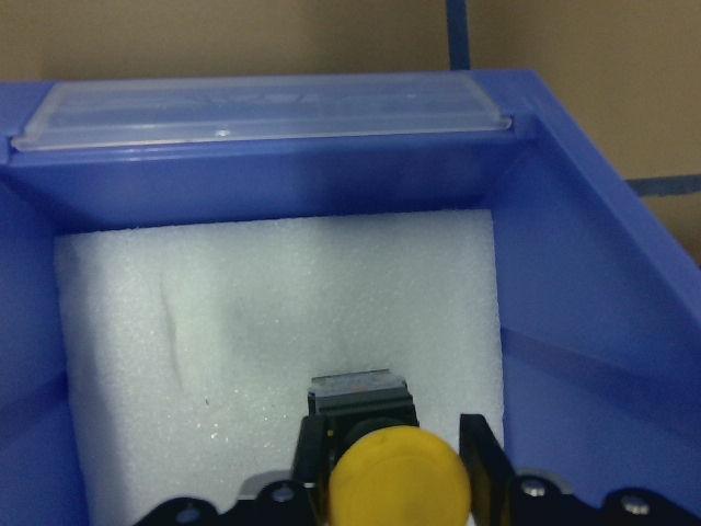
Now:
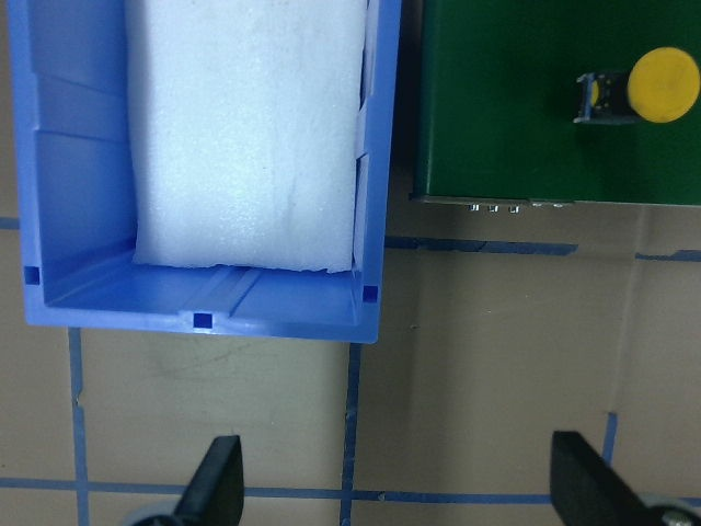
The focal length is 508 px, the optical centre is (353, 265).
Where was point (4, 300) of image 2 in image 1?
out of view
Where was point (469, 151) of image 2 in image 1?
out of view
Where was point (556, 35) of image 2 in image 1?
out of view
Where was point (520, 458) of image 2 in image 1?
out of view
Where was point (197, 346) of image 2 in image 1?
out of view
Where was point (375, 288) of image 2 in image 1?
out of view
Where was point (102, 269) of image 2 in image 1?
out of view
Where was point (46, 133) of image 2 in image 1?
out of view
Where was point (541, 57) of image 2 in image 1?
out of view
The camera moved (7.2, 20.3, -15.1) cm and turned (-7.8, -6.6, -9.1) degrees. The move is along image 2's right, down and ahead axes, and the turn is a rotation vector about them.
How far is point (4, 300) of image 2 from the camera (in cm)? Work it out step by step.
In image 1: out of view, so can't triangulate
Estimated depth ≈ 42.5 cm
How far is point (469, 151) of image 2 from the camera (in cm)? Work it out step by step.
In image 1: out of view, so can't triangulate
Estimated depth ≈ 34.2 cm
